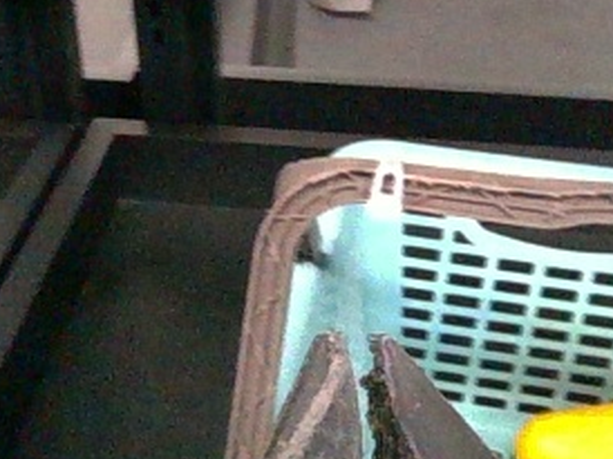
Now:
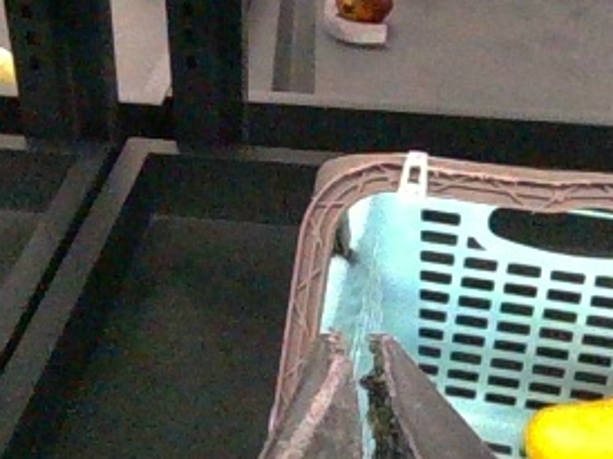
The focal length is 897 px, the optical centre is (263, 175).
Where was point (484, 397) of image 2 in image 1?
[472, 400]
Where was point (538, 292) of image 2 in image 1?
[530, 289]
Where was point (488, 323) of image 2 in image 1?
[477, 322]
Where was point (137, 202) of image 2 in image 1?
[103, 188]
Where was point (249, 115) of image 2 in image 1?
[223, 92]
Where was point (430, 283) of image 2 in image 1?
[414, 280]
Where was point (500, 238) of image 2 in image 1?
[489, 232]
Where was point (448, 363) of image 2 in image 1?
[434, 365]
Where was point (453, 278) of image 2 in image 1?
[438, 275]
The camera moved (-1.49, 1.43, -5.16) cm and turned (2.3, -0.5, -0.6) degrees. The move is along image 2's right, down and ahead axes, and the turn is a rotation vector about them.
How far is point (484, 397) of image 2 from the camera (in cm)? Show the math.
Match in image 1: (472, 400)
Lens distortion: small
With the camera's turn undone = (472, 400) rotated by (-2.3, 0.5, 0.6) degrees = (480, 441)
Disparity in y = 441 − 397 = 44 px
Pixels from centre = 441 − 175 = 266 px
Depth = (focal length × move down − pixels from centre × move ahead) ÷ disparity = (897 × 1.43 − 266 × (-5.16)) ÷ 44 = (1282.71 − (-1372.56)) ÷ 44 = 2655.27 ÷ 44 = 60.3 cm
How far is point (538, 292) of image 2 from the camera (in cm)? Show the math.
Match in image 1: (530, 289)
Lens distortion: small
With the camera's turn undone = (530, 289) rotated by (-2.3, 0.5, 0.6) degrees = (539, 329)
Disparity in y = 329 − 292 = 37 px
Pixels from centre = 329 − 175 = 154 px
Depth = (focal length × move down − pixels from centre × move ahead) ÷ disparity = (897 × 1.43 − 154 × (-5.16)) ÷ 37 = (1282.71 − (-794.64)) ÷ 37 = 2077.35 ÷ 37 = 56.1 cm
